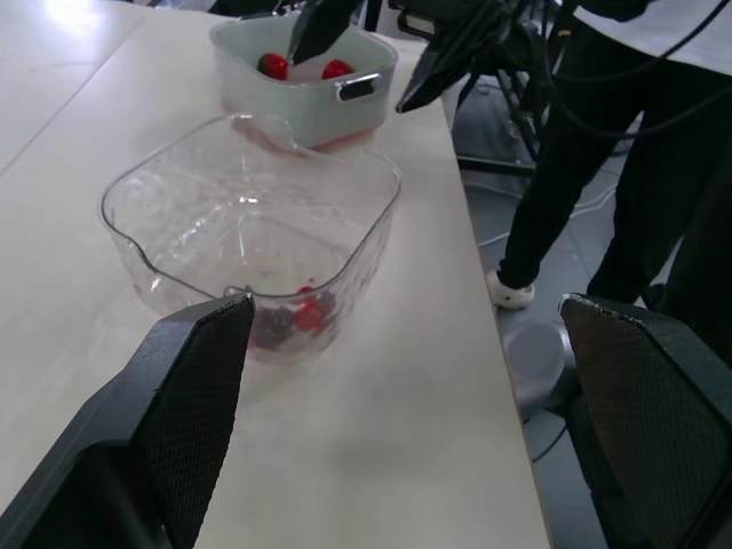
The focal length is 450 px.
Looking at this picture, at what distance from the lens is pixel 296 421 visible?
9.87 inches

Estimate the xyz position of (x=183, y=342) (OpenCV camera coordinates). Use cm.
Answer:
(-2.8, 1.0, 6.9)

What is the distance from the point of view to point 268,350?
0.270 meters

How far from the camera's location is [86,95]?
1.493 ft

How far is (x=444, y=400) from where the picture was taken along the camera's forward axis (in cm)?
27.4

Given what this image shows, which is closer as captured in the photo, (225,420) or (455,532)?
(225,420)

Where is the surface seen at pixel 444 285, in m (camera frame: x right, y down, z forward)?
(0.058, 0.008, 0.343)

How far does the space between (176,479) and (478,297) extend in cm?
29.8

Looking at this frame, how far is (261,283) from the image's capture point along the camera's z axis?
31.5 centimetres

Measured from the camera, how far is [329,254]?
347 millimetres

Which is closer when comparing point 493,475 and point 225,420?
point 225,420

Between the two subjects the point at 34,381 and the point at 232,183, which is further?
the point at 232,183

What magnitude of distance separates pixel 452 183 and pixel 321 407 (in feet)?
0.880

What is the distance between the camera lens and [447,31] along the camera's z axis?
0.900ft

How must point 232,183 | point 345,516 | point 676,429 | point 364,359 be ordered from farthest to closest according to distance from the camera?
point 232,183, point 364,359, point 345,516, point 676,429

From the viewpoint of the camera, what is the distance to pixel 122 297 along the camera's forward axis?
289 mm

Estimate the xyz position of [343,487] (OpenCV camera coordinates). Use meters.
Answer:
(-0.012, 0.109, 0.230)

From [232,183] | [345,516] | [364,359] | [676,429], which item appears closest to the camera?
[676,429]

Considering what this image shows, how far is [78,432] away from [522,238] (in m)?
1.099

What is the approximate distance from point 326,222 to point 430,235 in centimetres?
8.8

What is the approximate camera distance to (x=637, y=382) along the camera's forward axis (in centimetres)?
7.3

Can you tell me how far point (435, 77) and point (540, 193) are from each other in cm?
78.0

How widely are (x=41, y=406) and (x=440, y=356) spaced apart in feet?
0.756
